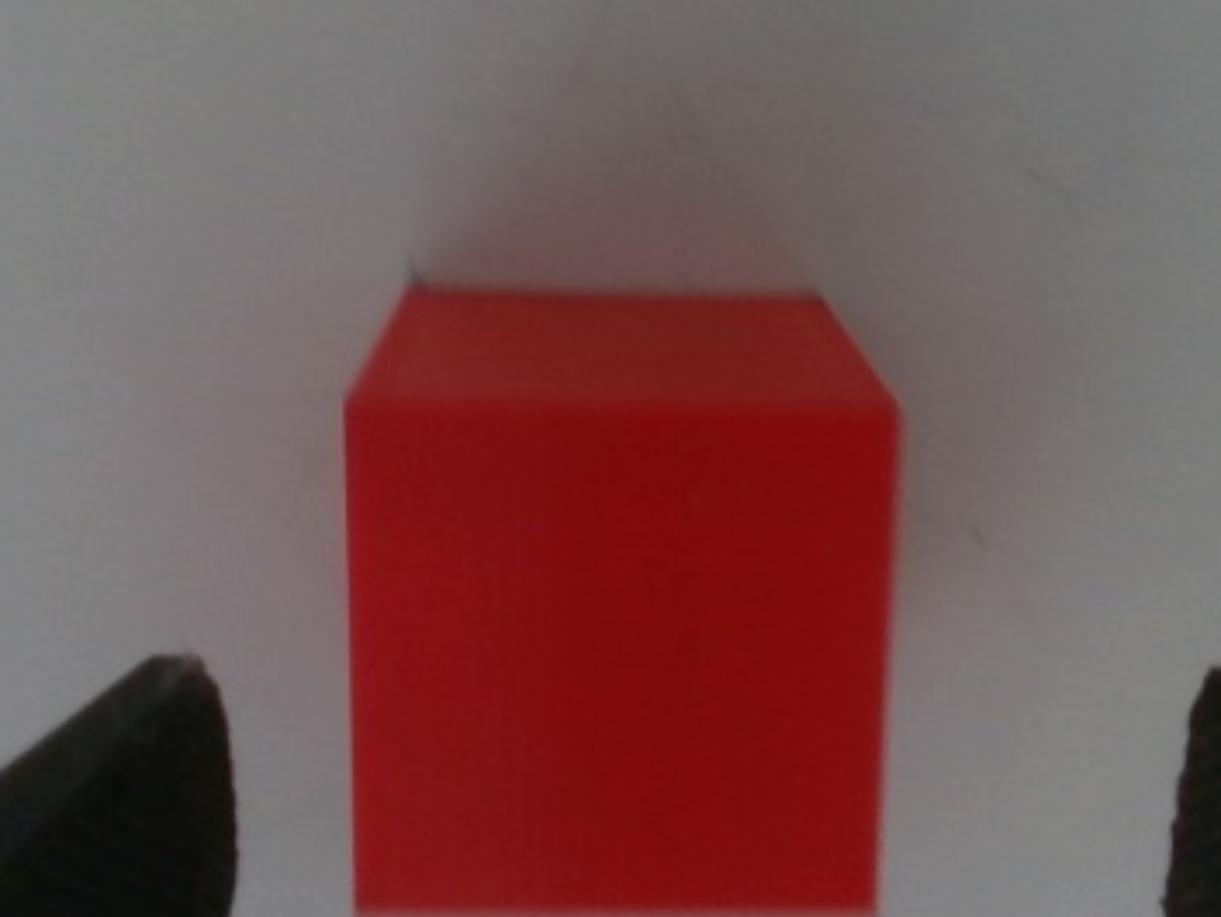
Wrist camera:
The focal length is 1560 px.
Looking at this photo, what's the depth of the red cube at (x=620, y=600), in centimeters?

14.6

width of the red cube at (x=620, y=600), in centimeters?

5.2

